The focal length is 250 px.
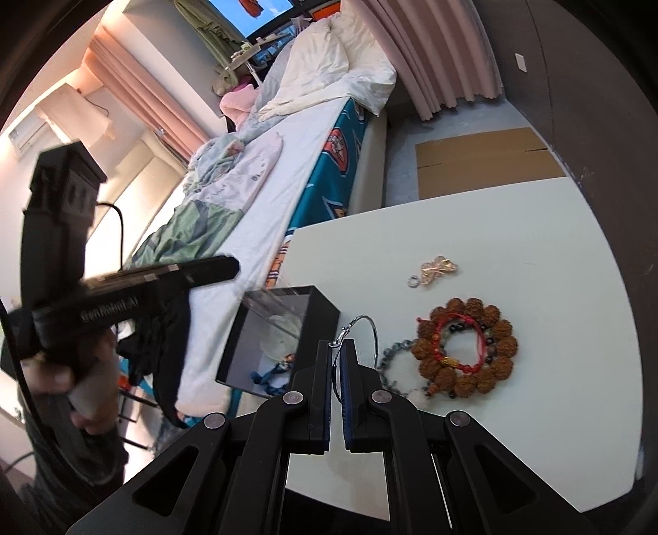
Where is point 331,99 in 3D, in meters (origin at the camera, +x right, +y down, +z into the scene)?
(-0.005, -0.774, 0.869)

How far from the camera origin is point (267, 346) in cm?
29.9

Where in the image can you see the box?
(317, 305)

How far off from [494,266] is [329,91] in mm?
1066

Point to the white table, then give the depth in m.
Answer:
(535, 255), 0.194 m

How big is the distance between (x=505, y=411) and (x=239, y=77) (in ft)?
7.884

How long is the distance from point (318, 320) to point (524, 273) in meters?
0.211

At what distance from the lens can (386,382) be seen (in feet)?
0.707

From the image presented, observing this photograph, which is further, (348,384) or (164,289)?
(164,289)

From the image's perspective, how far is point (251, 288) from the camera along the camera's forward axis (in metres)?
0.388

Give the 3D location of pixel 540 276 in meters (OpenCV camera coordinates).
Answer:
(0.199, -0.006, 0.182)

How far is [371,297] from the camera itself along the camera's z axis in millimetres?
276

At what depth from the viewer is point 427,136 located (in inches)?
45.83

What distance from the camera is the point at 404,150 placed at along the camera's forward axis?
1183 mm

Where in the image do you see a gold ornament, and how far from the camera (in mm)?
(438, 268), 246 mm

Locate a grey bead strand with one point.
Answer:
(391, 362)

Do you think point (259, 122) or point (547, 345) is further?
point (259, 122)

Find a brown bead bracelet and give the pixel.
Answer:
[467, 344]

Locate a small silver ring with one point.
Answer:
(412, 282)

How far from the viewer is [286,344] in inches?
11.32

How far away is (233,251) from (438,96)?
1460 millimetres

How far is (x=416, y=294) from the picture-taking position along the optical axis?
0.820 ft

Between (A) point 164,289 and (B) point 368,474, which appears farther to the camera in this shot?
(B) point 368,474
